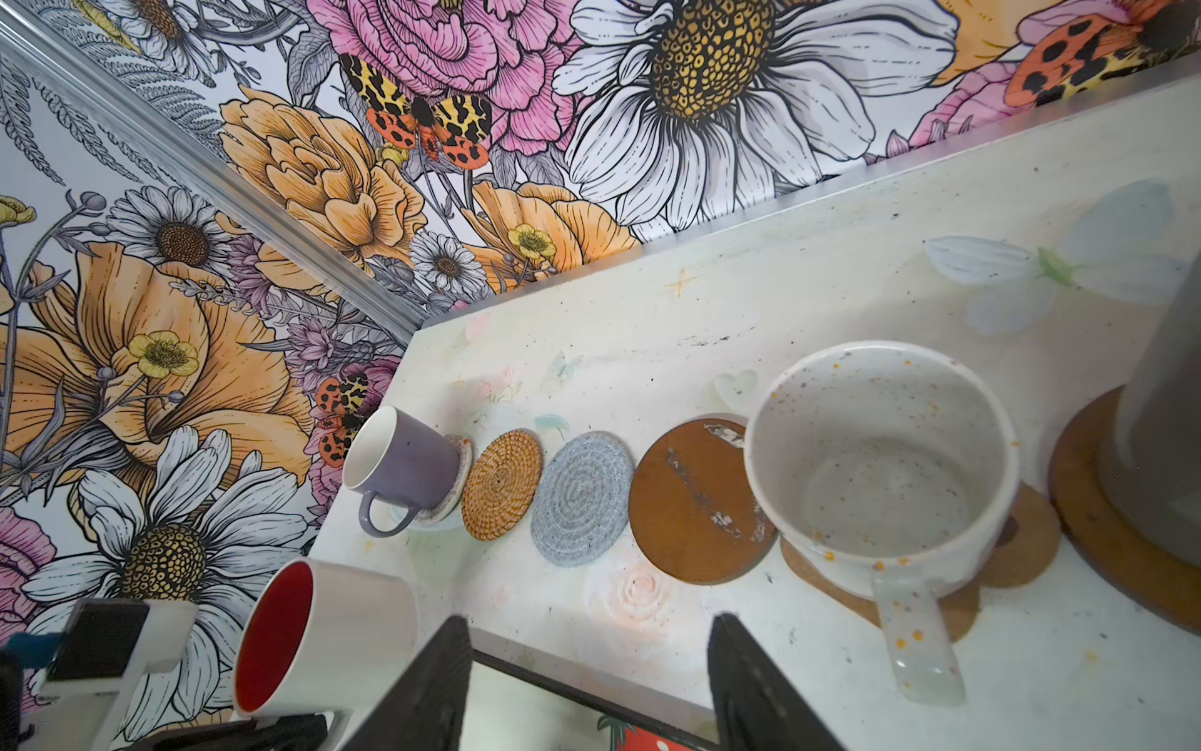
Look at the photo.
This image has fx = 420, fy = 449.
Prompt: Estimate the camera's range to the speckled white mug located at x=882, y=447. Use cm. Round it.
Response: It's roughly 24 cm from the lens.

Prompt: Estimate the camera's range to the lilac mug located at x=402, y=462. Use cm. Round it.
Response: It's roughly 42 cm from the lens.

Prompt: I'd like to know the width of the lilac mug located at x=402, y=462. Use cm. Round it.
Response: Around 11 cm across.

